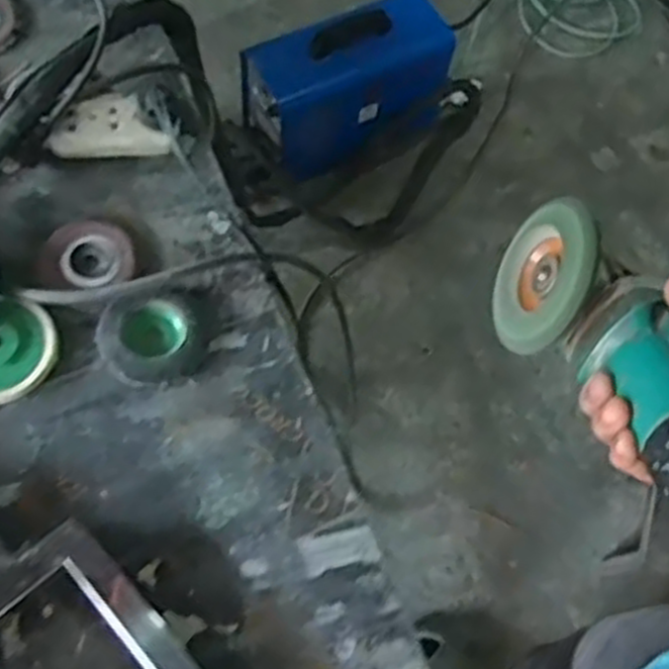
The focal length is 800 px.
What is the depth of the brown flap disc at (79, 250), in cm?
72.2
